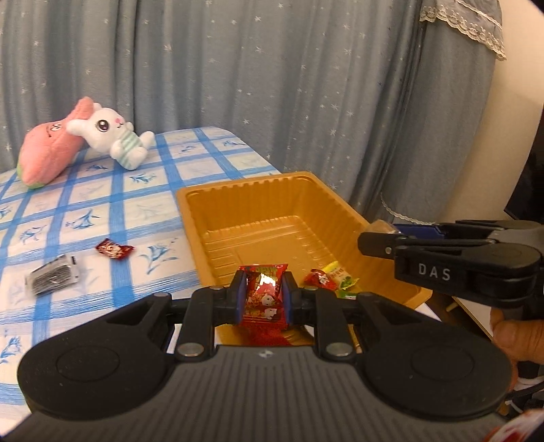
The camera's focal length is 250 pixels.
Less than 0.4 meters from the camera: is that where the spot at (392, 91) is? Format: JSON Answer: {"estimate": false}
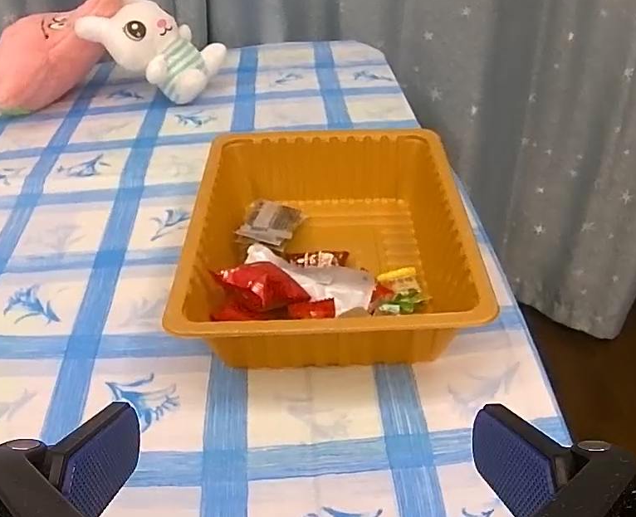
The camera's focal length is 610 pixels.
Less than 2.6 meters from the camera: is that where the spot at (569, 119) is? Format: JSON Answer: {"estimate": true}
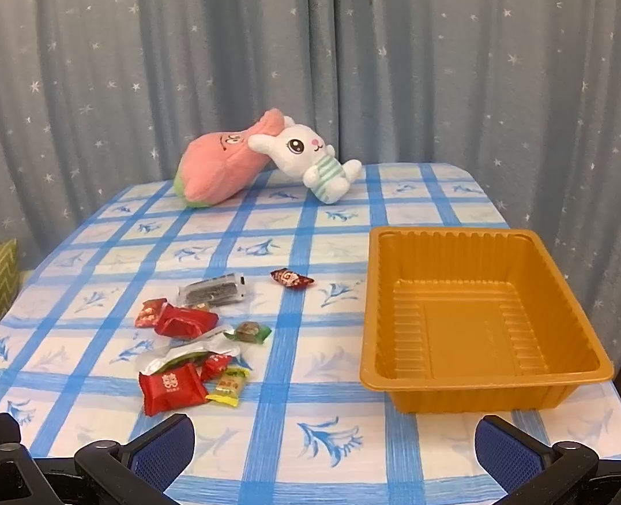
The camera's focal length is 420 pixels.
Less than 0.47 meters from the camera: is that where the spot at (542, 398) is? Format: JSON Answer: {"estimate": true}
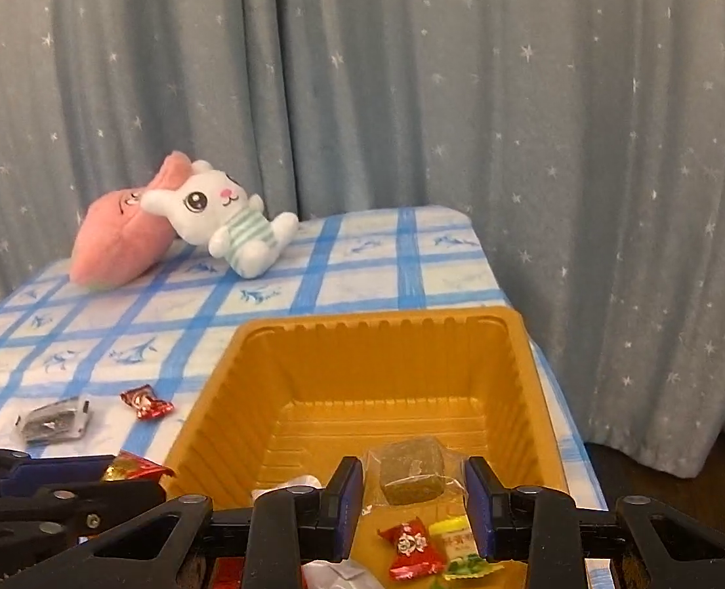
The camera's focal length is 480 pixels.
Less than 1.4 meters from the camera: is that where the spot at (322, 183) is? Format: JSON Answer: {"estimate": true}
